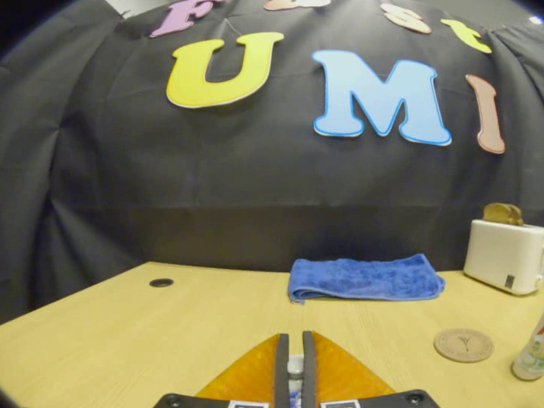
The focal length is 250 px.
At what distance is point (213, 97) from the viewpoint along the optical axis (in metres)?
0.587

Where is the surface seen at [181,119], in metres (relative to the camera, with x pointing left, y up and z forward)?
(0.249, 0.267, 0.596)

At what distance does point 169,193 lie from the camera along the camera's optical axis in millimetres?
600

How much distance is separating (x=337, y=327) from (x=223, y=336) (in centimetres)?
17.0

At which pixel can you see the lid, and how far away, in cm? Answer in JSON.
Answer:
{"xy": [295, 365], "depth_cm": 9.1}

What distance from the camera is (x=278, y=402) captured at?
5.9 centimetres

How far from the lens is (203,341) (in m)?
0.270

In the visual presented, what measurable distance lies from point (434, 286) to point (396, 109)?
0.492 meters

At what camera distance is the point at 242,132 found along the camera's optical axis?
1.918 ft

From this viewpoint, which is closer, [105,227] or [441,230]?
[441,230]

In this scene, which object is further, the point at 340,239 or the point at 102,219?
the point at 102,219

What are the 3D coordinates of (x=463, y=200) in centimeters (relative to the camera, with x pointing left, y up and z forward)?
(-50.8, 2.7, 49.9)

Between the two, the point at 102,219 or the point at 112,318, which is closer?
the point at 112,318

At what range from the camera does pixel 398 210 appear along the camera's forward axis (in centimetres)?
53.4

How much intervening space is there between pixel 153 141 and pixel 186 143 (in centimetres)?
10.6

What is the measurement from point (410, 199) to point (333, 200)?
19.7 cm

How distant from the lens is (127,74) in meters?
0.619

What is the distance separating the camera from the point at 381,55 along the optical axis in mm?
534
